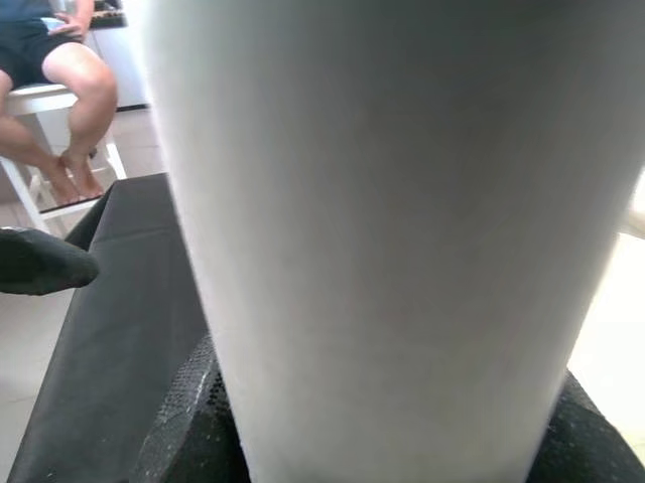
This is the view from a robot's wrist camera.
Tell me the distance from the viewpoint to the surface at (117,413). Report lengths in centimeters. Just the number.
25.2
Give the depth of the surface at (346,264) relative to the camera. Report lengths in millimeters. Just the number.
47
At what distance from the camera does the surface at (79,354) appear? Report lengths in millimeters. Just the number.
294
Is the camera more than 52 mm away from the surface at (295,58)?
No
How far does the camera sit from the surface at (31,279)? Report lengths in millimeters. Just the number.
171
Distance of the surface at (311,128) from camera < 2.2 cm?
No
